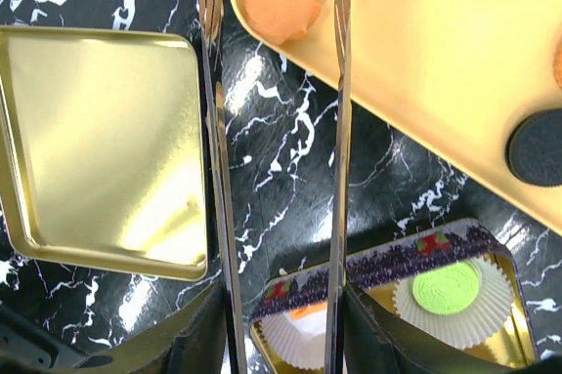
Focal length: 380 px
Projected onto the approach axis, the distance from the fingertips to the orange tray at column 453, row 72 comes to one hundred thirty-eight millimetres.
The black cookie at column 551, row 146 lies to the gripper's right.
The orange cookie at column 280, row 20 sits one hundred fifty-eight millimetres from the gripper's fingertips.
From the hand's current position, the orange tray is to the right.
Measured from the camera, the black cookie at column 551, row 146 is two hundred nineteen millimetres away.
